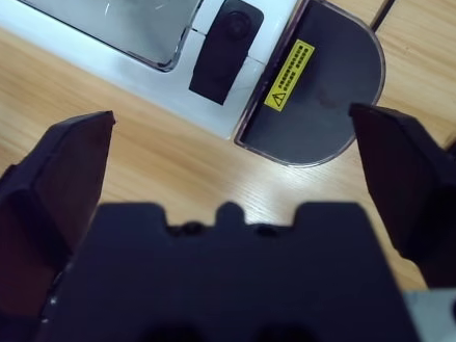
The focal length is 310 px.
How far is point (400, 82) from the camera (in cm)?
34.8
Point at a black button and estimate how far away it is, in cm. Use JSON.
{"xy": [230, 37], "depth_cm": 14.3}
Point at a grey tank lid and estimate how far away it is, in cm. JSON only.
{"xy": [314, 84], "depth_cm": 19.6}
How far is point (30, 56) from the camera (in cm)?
39.0
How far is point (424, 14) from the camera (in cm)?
33.3
